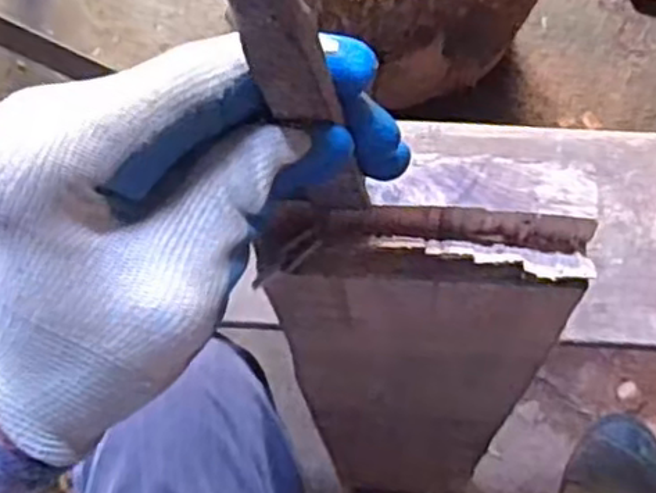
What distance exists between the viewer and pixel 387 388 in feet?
1.503

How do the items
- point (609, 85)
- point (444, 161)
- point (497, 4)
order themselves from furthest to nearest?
1. point (609, 85)
2. point (497, 4)
3. point (444, 161)

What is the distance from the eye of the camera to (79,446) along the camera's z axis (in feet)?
0.769

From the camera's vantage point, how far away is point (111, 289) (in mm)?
210

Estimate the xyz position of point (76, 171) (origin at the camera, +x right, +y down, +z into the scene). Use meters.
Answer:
(-0.060, -0.018, 0.198)

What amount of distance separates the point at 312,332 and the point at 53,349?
0.571ft

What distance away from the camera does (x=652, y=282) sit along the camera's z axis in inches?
19.57

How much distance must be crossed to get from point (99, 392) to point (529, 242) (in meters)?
0.160

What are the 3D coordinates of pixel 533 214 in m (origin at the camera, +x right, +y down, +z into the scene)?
(0.072, -0.011, 0.291)

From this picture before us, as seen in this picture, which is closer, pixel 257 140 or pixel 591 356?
pixel 257 140

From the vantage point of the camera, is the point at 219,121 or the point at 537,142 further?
the point at 537,142

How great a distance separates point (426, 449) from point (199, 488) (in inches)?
8.64

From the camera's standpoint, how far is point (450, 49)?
0.877m

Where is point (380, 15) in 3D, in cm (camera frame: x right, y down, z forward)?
(5.2, -22.9, 81.7)

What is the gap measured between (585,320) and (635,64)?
67.4 centimetres

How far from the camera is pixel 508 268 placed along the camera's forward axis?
0.967 feet

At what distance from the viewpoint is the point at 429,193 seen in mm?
292

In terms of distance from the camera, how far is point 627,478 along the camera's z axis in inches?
34.53

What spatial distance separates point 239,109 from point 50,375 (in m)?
0.085

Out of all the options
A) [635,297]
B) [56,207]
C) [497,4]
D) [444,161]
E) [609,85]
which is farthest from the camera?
[609,85]

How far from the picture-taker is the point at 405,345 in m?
0.381

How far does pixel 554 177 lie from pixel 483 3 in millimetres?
534

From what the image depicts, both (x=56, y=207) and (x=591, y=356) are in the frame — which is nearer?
(x=56, y=207)
